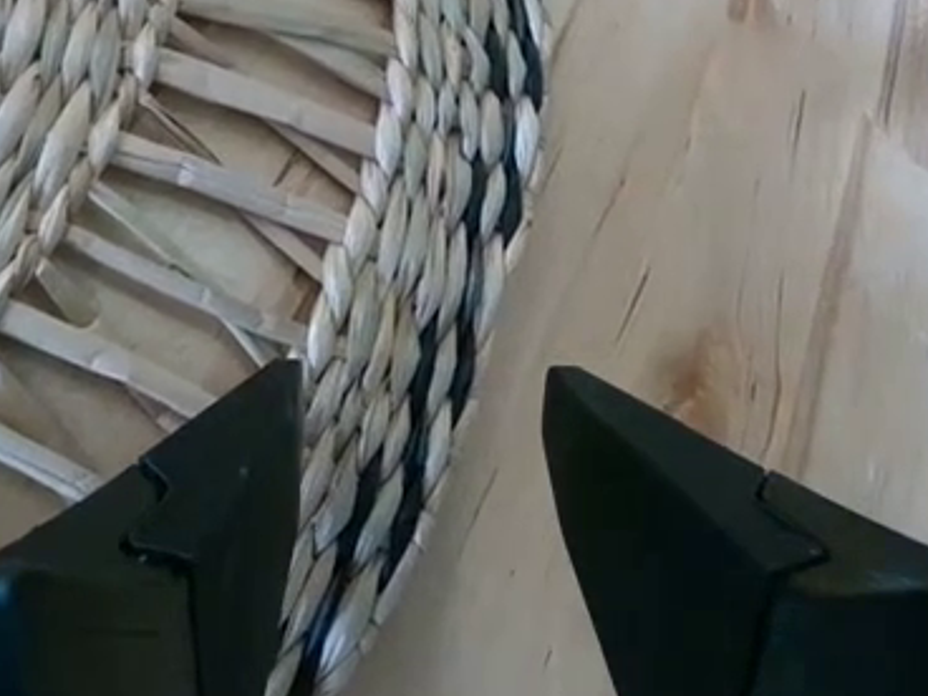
the woven basket @ (49, 84) lateral offset from jaws: 0.053 m to the left
the woven basket @ (49, 84) depth estimate: 0.111 m
